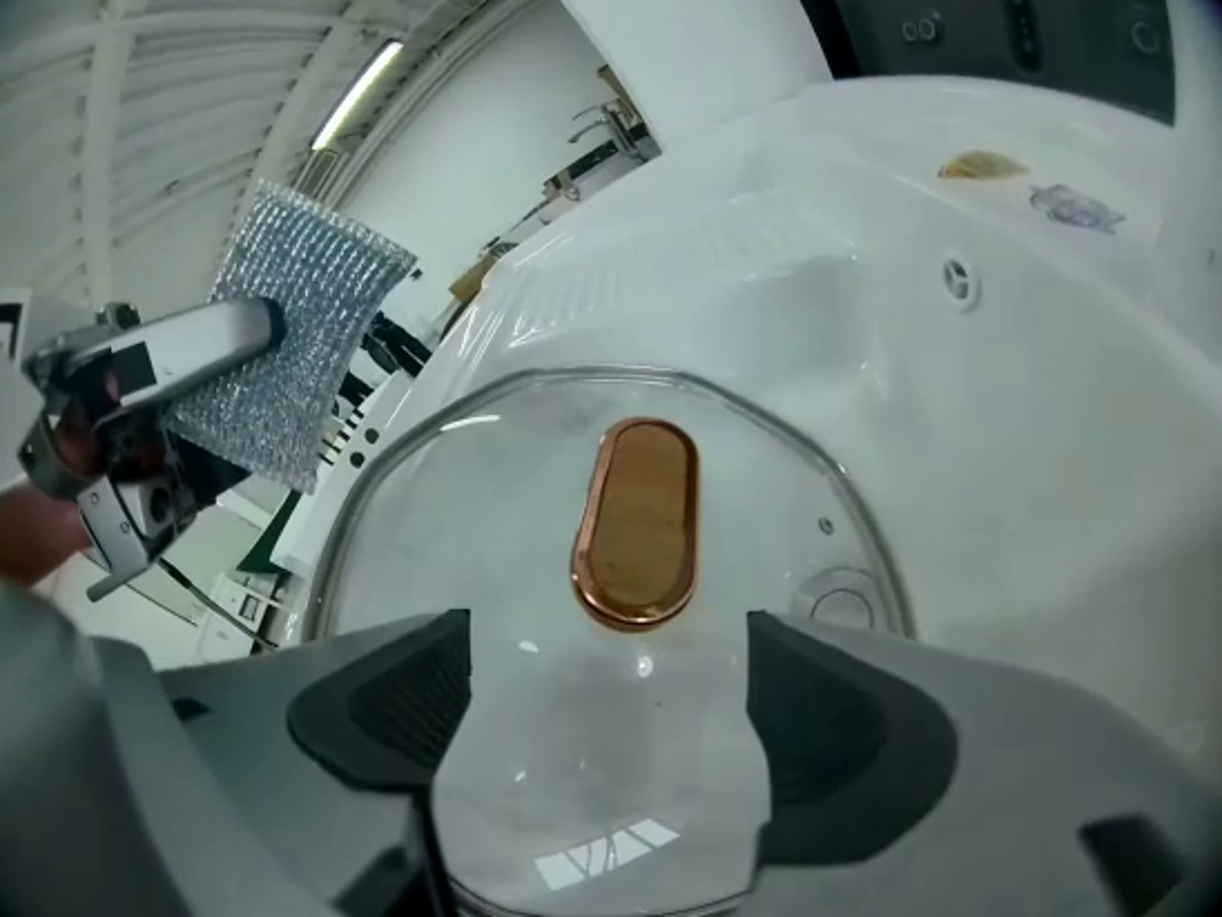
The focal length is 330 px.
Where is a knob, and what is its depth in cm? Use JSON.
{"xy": [638, 520], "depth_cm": 9.6}
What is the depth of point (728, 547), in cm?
21.1
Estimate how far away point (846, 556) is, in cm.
17.1
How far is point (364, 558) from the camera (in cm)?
15.2
